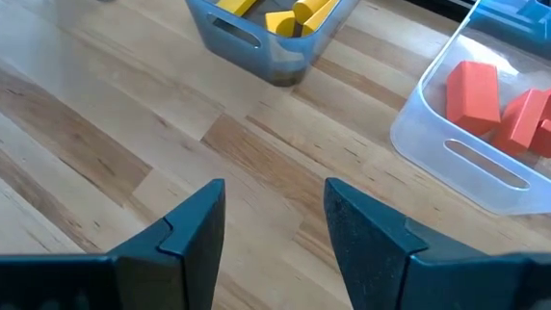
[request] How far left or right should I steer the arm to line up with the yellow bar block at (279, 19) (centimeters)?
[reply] It comes to 2.0 centimeters to the right.
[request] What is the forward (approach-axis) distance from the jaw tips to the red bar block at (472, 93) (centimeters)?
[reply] Around 17.0 centimeters forward.
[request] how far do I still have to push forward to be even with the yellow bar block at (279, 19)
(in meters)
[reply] 0.237 meters or so.
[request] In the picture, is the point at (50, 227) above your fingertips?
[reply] No.
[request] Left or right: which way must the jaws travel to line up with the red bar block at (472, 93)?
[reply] Right for the red bar block at (472, 93).
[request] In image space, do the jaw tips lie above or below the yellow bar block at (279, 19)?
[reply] In the picture, the jaw tips are below the yellow bar block at (279, 19).
